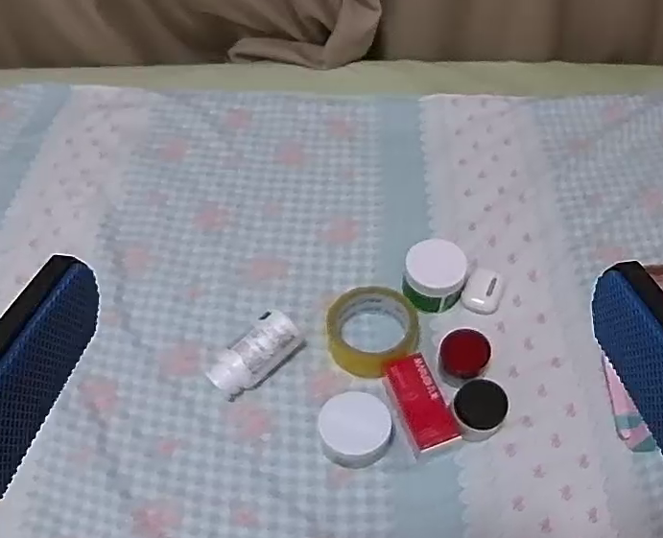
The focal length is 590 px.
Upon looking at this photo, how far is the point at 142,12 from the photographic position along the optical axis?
99.2 centimetres

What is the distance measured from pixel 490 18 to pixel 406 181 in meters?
0.410

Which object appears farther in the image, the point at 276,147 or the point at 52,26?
the point at 52,26

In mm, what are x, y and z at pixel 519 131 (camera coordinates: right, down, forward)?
(284, -198, 839)

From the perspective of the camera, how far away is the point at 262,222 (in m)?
0.751

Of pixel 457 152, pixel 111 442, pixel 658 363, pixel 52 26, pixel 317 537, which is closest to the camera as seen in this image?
pixel 658 363

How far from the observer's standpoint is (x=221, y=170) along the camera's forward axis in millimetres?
812

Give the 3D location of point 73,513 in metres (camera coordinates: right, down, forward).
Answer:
(-0.243, 0.256, 0.504)

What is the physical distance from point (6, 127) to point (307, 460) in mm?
740

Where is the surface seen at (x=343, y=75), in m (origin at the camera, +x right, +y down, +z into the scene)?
(0.019, -0.329, 0.964)

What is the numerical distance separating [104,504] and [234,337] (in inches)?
9.35

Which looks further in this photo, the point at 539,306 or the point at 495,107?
the point at 495,107

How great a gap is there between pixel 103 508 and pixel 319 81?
0.737 metres

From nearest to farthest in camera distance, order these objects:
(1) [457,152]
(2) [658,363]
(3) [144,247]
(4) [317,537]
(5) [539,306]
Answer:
(2) [658,363] → (4) [317,537] → (5) [539,306] → (3) [144,247] → (1) [457,152]

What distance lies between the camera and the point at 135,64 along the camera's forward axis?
3.447 ft

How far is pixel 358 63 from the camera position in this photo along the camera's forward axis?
0.982 meters

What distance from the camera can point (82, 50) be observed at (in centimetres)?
99.3

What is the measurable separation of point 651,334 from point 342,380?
1.745 feet

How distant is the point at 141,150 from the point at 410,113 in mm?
414

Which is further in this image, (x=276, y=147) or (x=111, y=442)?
(x=276, y=147)

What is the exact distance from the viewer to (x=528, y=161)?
79.8cm

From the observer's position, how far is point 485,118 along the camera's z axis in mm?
856

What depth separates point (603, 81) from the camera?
92.7cm
